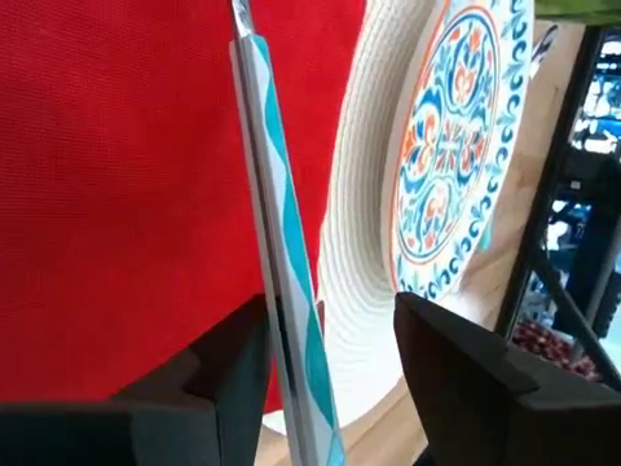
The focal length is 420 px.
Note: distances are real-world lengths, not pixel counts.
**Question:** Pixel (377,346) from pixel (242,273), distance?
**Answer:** roughly 15.6 centimeters

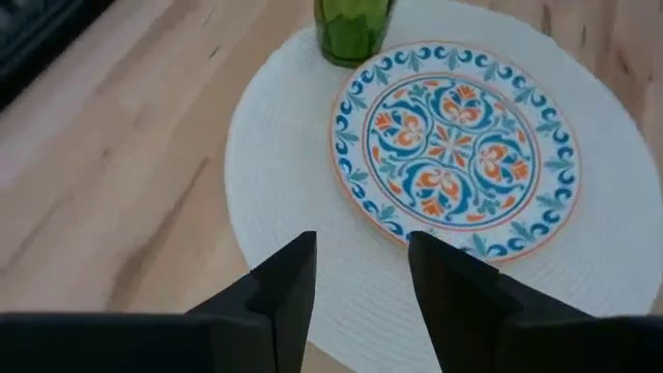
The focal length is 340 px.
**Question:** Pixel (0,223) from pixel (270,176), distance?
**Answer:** roughly 20.4 centimeters

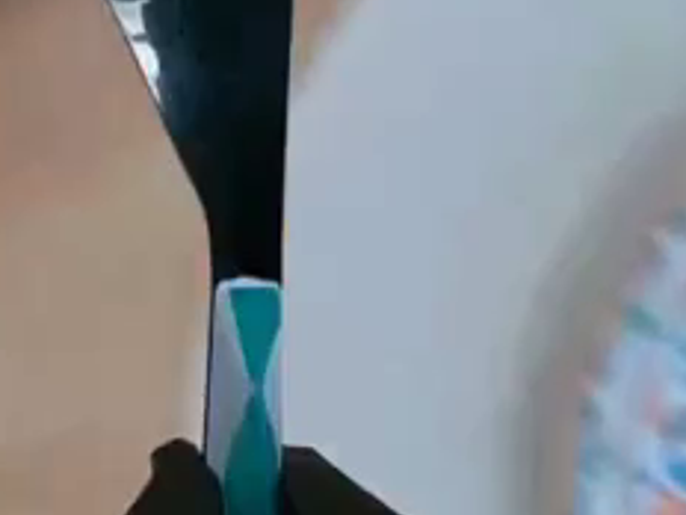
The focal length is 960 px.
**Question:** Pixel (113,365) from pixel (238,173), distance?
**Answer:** roughly 12.1 centimeters

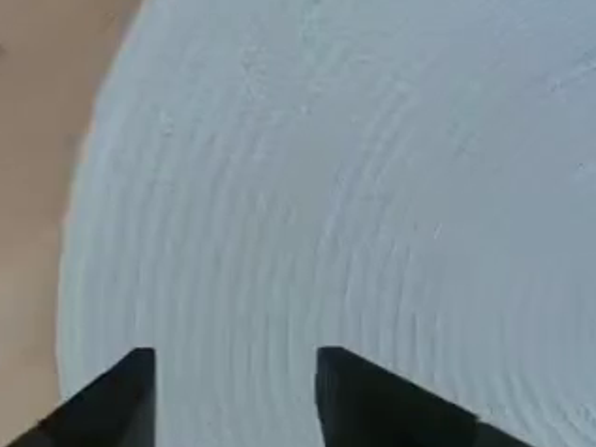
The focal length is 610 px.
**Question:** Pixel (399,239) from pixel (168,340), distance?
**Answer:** roughly 7.2 centimeters

